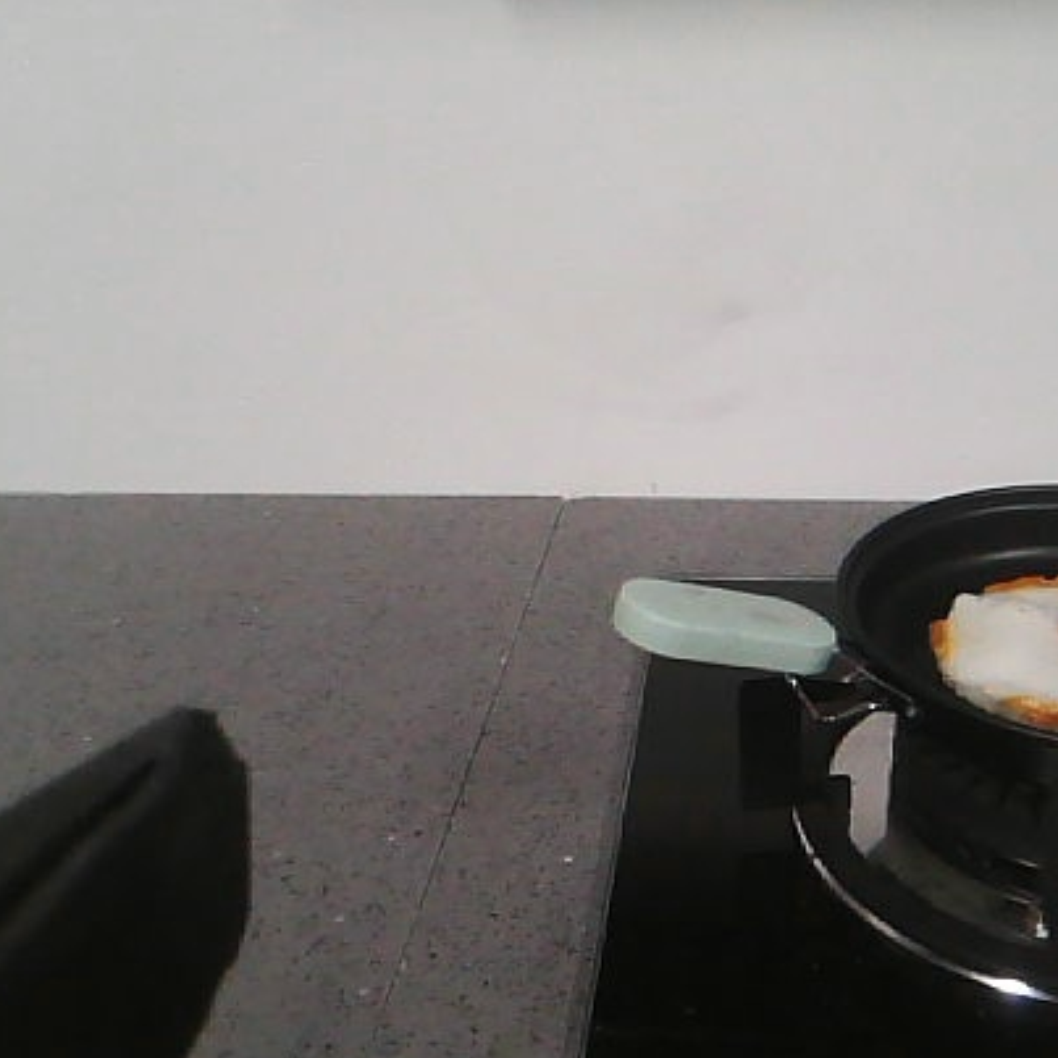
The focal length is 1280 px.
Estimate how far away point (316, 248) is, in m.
0.638
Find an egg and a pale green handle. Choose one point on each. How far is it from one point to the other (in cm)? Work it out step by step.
Egg: pixel (1027, 644), depth: about 40.2 cm
Pale green handle: pixel (670, 618), depth: about 33.9 cm
Offset across the image: about 11.1 cm
Depth offset = 40.2 - 33.9 = 6.3 cm
Distance = sqrt(offset across the image^2 + depth offset^2) = sqrt(11.1^2 + 6.3^2) = 12.8 cm
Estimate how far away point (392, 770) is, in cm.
47.7
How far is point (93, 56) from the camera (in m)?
0.598
